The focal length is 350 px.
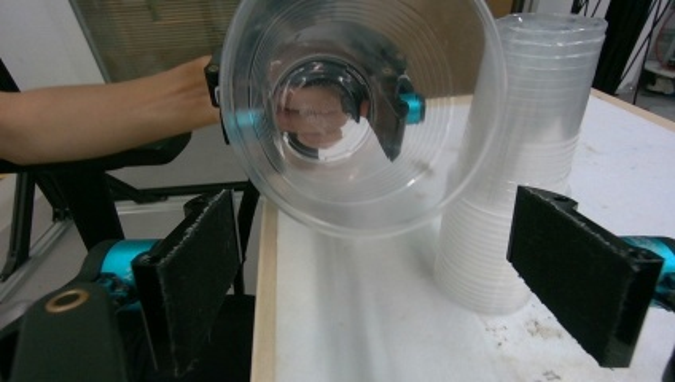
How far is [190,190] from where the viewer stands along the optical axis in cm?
153.8

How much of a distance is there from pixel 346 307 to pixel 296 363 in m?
0.052

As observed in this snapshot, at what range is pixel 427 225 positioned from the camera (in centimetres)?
32.1

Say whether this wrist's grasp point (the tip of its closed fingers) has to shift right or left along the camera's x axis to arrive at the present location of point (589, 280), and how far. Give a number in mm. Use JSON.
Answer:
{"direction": "right", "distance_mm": 44}

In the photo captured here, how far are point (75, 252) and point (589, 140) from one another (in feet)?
5.219

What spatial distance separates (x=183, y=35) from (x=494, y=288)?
267.8cm

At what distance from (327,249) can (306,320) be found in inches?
2.86

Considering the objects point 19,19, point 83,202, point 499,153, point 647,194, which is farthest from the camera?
point 19,19

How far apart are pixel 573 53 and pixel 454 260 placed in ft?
0.448

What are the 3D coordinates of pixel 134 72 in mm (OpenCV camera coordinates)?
(-1409, -822, 2391)

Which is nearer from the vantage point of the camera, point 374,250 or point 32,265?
point 374,250

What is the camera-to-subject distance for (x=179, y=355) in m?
0.063

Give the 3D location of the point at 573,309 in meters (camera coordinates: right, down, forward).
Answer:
(0.052, 0.026, 0.076)

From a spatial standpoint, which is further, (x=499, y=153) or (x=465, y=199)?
(x=465, y=199)

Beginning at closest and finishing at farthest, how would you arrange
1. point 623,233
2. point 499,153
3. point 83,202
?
1. point 499,153
2. point 623,233
3. point 83,202

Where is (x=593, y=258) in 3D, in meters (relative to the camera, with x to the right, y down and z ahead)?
(0.052, 0.014, 0.070)

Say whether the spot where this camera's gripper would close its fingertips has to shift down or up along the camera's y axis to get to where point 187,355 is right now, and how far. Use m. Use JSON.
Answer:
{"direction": "down", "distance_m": 0.025}

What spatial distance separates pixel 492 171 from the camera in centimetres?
18.9

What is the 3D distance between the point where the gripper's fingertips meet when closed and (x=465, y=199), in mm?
116

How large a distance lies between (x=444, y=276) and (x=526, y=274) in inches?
6.34

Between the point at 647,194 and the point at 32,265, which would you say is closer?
the point at 647,194

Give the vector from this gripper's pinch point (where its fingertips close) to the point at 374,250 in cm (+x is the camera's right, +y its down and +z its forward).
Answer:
(2.4, 4.5, 18.5)

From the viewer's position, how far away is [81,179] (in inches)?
17.72

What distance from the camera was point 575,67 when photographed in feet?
0.504

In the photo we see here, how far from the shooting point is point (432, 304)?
248 millimetres

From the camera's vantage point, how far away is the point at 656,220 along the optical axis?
30.5cm

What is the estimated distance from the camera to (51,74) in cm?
214.6
